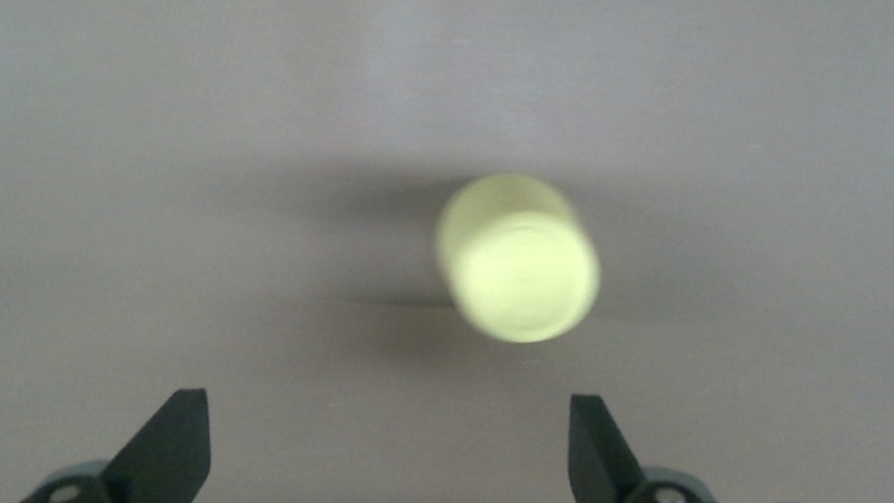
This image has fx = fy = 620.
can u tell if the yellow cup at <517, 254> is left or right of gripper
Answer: Looks like right.
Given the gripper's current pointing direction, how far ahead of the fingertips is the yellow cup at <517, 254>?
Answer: 3.6 in forward.
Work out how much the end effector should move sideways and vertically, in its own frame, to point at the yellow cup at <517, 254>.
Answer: You'd move 1.8 in right and 0.8 in up.
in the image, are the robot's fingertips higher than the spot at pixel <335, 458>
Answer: Yes.
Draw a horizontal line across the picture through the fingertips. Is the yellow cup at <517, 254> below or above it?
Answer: The yellow cup at <517, 254> appears above the fingertips in the picture.
